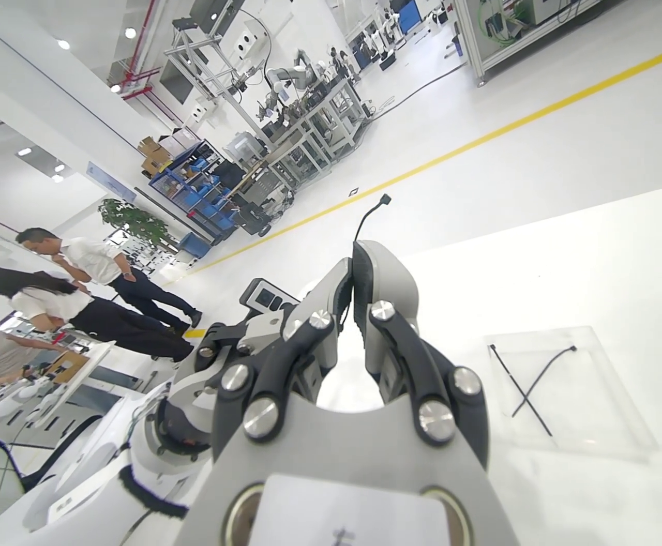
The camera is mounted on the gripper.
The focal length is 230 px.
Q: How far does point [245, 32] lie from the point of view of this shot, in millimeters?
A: Point [245, 32] appears at a camera distance of 4483 millimeters.
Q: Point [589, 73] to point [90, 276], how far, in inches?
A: The 3D distance between point [589, 73] and point [90, 276] comes to 176.7 inches.
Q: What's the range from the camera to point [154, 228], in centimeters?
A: The z-distance from the camera to point [154, 228] is 445.7 centimeters.
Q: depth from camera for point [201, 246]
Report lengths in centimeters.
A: Point [201, 246] sits 482.3 centimeters from the camera.
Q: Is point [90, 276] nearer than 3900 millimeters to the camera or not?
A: yes
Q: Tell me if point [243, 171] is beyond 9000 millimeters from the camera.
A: no
